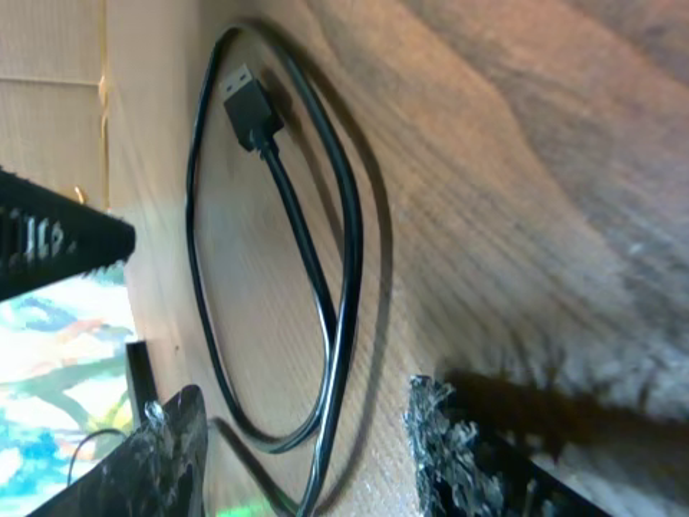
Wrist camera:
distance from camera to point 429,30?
8 cm or so.

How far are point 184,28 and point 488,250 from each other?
Approximately 21 cm.

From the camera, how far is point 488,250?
Around 8 cm.

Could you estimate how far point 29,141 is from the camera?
64 cm from the camera.

